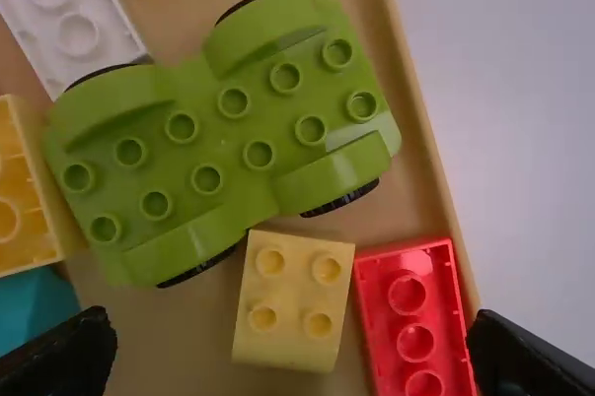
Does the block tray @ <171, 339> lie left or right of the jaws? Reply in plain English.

For alignment with the block tray @ <171, 339>, the direction of travel is left.

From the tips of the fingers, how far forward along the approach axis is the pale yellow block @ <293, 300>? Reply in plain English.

The forward distance from the fingertips along the gripper's axis to the pale yellow block @ <293, 300> is 1.8 centimetres.

